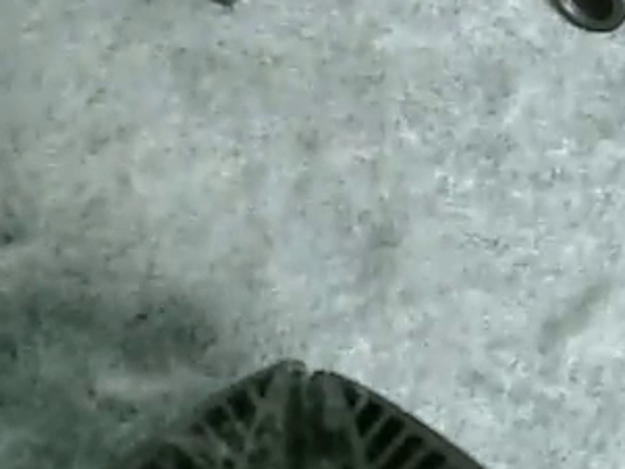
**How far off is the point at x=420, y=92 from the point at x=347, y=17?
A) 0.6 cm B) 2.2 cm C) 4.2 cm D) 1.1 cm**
B) 2.2 cm

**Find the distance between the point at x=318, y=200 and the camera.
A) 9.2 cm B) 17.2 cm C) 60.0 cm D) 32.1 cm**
B) 17.2 cm

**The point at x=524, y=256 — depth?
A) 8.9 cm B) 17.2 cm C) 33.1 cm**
B) 17.2 cm

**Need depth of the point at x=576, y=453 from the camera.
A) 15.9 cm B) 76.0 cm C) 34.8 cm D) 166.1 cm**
A) 15.9 cm

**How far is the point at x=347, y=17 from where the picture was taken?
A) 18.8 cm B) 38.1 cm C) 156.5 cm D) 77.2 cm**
A) 18.8 cm

